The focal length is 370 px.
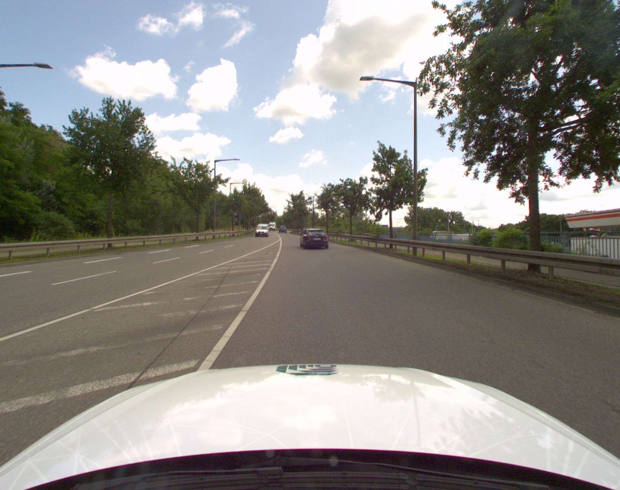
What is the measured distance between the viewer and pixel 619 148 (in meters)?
10.3

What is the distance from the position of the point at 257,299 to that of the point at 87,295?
4134 mm

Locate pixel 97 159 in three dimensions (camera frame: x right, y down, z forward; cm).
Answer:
(-1285, -512, 2173)

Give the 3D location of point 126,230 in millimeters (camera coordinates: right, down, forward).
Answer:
(-17640, -1440, 34867)

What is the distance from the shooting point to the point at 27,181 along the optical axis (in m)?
27.1

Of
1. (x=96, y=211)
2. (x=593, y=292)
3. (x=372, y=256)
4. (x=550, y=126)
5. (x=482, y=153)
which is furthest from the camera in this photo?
(x=96, y=211)

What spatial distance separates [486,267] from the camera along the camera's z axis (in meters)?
12.3

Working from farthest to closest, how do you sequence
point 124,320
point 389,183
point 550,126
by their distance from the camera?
point 389,183 > point 550,126 > point 124,320

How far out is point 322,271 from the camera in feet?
42.7

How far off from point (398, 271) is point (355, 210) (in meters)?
22.7

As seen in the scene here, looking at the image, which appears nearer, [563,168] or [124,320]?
[124,320]

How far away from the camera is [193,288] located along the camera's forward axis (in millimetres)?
9714

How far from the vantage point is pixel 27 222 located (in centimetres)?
2679

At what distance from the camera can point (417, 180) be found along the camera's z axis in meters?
22.1

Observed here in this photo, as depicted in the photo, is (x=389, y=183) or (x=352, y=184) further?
(x=352, y=184)

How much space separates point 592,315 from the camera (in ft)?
21.0

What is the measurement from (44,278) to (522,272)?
14.3m

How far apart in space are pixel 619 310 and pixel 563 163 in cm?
667

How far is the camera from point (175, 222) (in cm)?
4203

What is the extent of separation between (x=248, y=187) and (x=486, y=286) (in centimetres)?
6387

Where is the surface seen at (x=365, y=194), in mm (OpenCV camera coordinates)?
(5212, -4725, 34803)

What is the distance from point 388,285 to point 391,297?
1750mm

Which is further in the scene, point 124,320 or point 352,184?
point 352,184
